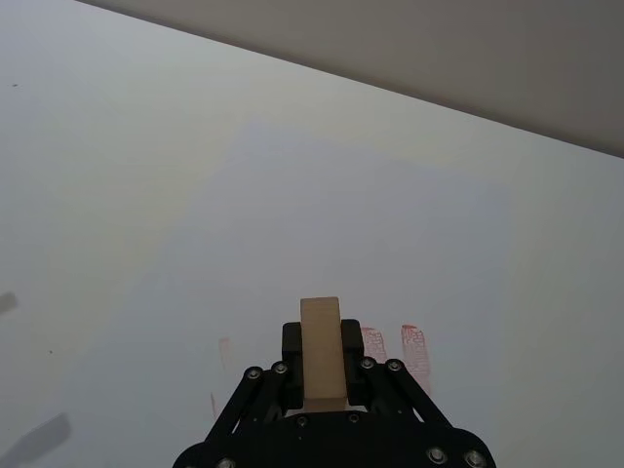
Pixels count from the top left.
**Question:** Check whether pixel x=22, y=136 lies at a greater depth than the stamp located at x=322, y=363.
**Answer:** Yes.

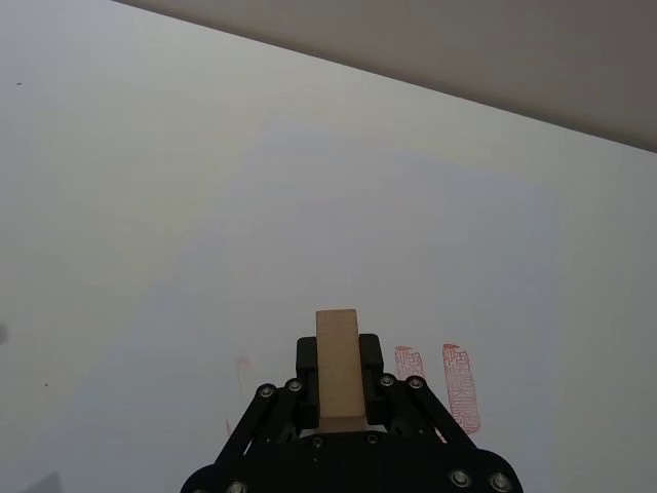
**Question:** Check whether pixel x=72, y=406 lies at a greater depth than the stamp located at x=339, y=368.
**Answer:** Yes.

